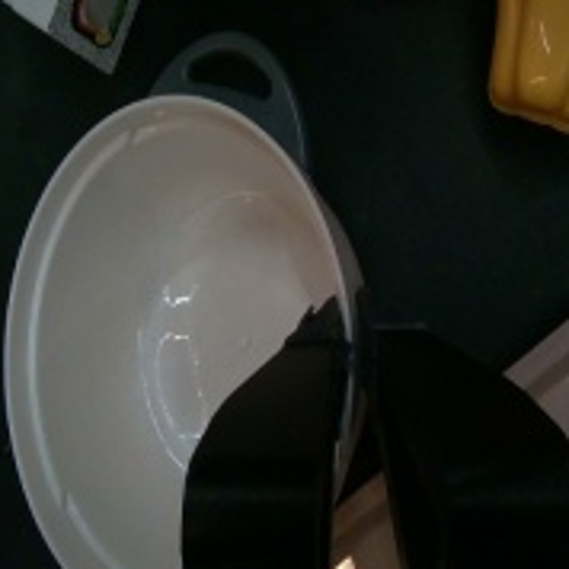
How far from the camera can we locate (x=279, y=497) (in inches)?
2.85

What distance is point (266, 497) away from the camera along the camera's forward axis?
73 mm

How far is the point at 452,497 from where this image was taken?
70mm

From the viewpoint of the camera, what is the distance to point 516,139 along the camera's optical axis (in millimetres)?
180

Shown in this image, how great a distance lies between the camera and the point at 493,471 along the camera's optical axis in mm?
70

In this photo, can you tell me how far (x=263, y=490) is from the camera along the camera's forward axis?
0.240 ft

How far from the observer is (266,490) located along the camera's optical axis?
0.240ft

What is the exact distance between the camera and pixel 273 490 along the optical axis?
7.3 centimetres

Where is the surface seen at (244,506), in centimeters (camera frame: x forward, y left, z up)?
(7.3, 0.6, -2.4)
